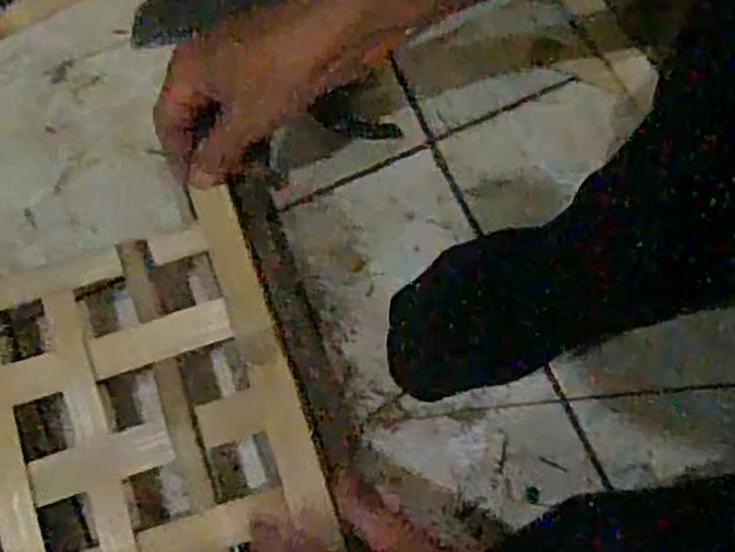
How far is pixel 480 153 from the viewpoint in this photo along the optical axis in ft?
1.76

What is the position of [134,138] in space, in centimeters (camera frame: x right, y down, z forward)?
(-15.4, -9.2, 53.5)

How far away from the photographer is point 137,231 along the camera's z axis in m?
0.52

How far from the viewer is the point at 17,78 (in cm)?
54.1

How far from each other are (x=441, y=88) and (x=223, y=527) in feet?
1.02

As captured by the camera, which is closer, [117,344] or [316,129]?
[117,344]

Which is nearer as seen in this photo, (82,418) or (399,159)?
(82,418)

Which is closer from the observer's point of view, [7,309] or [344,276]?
[7,309]

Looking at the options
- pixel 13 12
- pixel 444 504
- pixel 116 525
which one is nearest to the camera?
pixel 116 525

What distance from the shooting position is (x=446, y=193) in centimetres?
52.8

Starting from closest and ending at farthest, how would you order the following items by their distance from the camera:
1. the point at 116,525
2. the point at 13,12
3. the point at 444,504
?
the point at 116,525, the point at 444,504, the point at 13,12

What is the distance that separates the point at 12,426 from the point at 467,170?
316mm

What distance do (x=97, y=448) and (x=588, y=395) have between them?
0.29 m

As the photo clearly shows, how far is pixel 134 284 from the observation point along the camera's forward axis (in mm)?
459

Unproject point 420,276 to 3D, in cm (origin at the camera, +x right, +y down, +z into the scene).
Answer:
(3.4, 0.0, 51.8)

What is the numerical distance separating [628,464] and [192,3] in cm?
41.7

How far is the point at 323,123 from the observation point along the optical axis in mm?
533

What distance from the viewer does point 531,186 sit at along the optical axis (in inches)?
20.85

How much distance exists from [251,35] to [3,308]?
238 mm

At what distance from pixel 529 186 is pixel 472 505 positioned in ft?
0.68

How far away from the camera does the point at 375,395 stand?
0.50 metres

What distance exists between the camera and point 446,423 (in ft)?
1.64

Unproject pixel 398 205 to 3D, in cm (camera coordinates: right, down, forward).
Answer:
(2.1, -4.6, 52.7)
